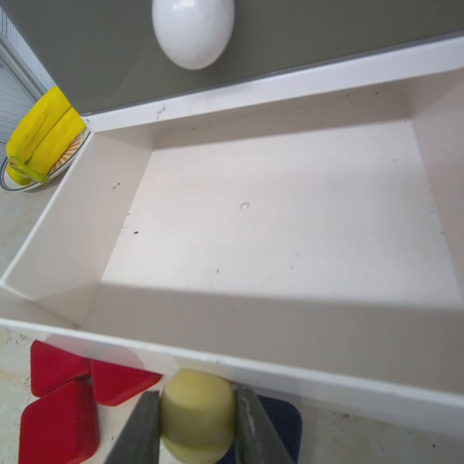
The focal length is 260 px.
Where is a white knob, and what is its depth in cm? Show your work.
Pixel: (192, 24)
Edge pixels: (155, 34), (230, 34)
Span in the image = 230 - 155 = 75 px
Real span ≈ 2.5 cm
Distance = focal length · real span / span in the image = 260 · 2.5 / 75 = 8.7 cm
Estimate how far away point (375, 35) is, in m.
0.09
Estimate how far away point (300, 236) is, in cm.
12.7
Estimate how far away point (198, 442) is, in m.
0.07
